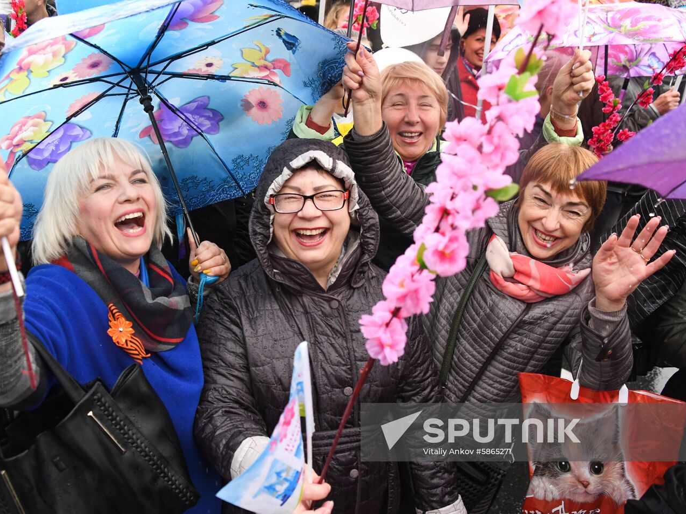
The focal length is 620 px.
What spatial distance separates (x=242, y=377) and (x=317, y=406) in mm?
269

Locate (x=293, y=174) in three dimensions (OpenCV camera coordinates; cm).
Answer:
(-17, -28, 208)

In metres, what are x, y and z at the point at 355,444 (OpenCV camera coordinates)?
(0.04, 0.64, 2.10)

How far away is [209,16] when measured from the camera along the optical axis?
230 cm

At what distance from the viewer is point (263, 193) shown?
2.09 metres

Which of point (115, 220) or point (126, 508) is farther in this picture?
point (115, 220)

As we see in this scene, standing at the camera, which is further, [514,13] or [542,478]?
[514,13]

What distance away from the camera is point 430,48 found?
4.15m

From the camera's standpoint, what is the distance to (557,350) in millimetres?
2451

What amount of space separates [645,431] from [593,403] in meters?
0.22

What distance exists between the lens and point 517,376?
2.30 meters

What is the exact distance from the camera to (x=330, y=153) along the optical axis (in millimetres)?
2123

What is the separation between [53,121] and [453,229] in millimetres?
1662

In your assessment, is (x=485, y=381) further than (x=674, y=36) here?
No

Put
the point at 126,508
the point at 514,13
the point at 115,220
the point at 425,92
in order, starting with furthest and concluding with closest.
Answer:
the point at 514,13
the point at 425,92
the point at 115,220
the point at 126,508

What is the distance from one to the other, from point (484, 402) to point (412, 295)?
1280 millimetres

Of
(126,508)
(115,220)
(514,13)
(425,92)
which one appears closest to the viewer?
(126,508)

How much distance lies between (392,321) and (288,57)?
5.29ft

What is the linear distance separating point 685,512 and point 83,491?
1.82 m

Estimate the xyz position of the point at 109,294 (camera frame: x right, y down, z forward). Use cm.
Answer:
(-72, 12, 190)

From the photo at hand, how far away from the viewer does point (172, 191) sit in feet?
8.46

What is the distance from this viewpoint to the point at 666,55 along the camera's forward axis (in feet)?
12.1

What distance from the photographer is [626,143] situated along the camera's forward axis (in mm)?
1139
